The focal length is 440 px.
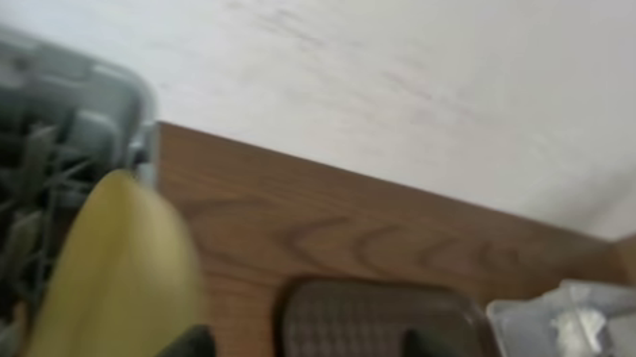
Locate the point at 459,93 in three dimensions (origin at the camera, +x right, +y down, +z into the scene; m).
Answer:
(0.140, -0.084, 0.445)

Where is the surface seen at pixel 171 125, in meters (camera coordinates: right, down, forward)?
(-0.136, -0.049, 0.405)

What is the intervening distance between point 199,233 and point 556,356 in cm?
51.8

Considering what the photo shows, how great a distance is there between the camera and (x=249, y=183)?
0.429m

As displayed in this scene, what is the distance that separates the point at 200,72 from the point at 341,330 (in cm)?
25.9

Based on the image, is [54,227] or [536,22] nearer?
[54,227]

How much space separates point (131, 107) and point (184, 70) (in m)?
0.080

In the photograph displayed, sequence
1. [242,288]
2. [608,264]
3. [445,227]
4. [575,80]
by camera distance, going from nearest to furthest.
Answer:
[242,288] → [575,80] → [445,227] → [608,264]

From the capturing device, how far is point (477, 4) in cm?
35.2

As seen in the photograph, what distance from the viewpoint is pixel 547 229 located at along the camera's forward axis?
2.647ft

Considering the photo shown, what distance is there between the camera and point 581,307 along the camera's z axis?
61.2cm

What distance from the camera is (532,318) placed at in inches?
23.86

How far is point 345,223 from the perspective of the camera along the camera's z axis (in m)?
0.483

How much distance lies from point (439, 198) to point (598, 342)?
1.059 ft

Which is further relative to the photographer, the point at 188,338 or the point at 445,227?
the point at 445,227

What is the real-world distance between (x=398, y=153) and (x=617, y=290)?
0.398 meters

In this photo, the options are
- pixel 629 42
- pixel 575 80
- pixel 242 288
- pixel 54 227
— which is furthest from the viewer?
pixel 575 80

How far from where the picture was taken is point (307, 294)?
1.305 ft

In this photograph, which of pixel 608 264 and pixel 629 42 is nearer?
pixel 629 42

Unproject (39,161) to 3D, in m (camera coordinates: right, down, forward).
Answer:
(-0.178, -0.011, 0.274)

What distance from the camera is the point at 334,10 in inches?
13.04

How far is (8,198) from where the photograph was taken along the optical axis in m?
0.280

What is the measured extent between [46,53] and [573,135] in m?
0.567
